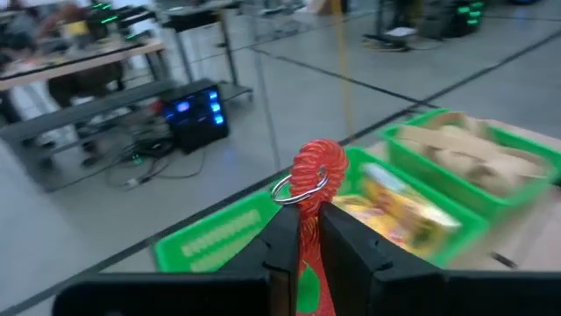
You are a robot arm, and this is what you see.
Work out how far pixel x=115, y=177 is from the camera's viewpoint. 2.09m.
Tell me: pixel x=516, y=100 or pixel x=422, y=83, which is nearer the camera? Pixel x=516, y=100.
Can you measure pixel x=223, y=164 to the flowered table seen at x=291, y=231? No flowered table in view.
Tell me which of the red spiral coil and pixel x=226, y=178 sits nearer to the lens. The red spiral coil.
